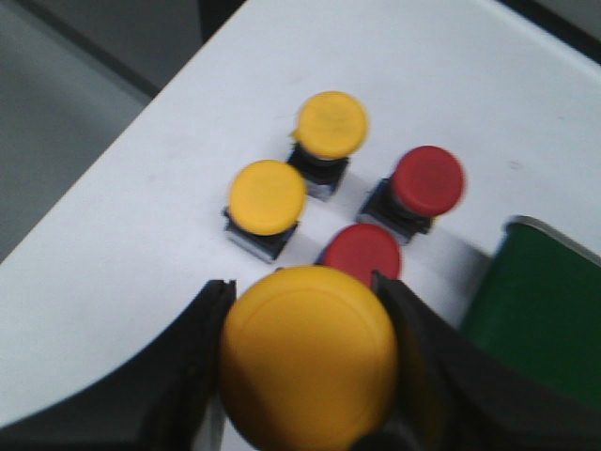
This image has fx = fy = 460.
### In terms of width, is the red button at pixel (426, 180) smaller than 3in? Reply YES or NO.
YES

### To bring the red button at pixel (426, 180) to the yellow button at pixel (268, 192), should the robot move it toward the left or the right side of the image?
left

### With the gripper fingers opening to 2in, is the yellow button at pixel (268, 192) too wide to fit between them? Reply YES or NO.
NO

